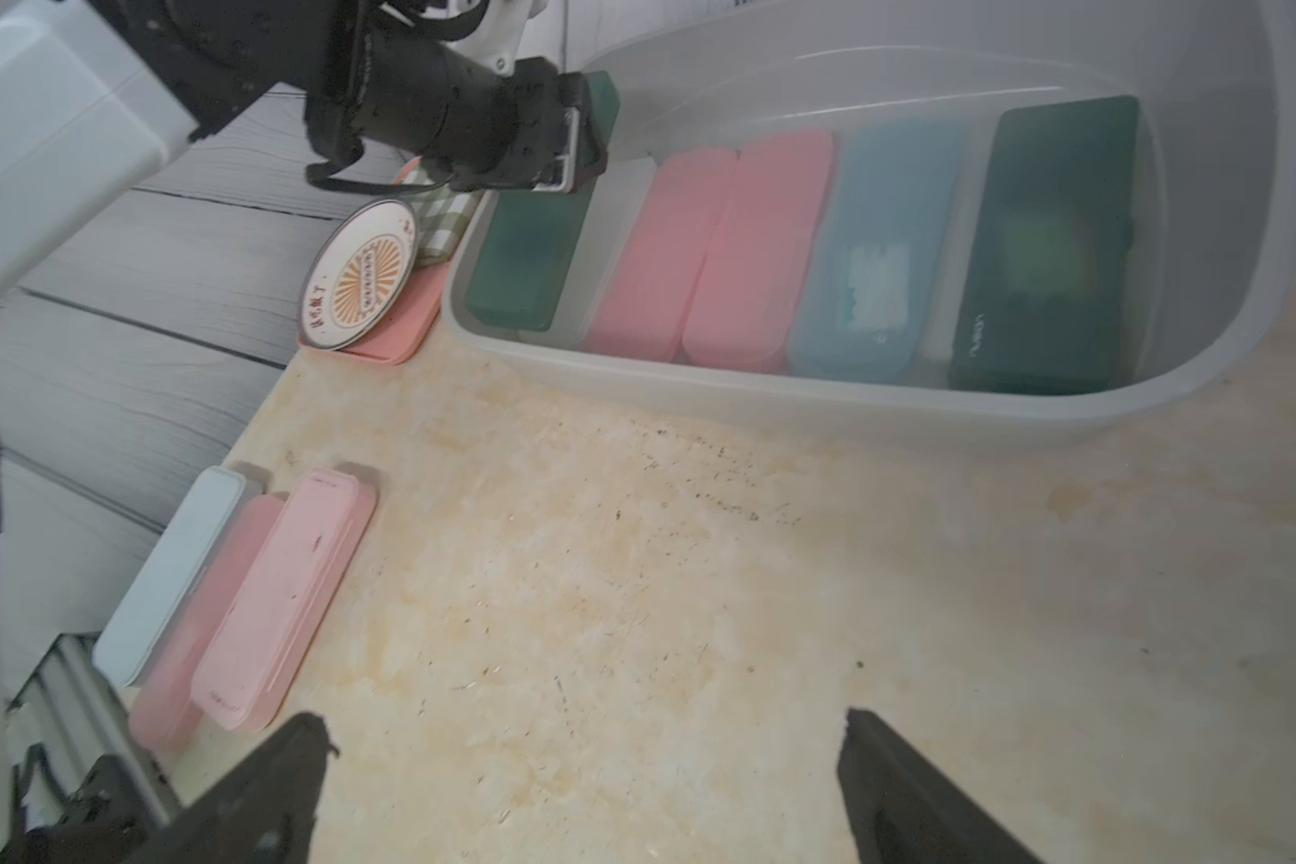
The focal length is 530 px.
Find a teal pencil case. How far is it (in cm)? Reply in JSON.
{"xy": [863, 308], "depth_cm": 34.4}
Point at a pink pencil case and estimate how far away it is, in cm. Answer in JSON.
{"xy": [248, 666], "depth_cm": 42.6}
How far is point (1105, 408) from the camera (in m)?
0.206
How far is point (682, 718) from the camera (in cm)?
29.6
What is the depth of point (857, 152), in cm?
39.7
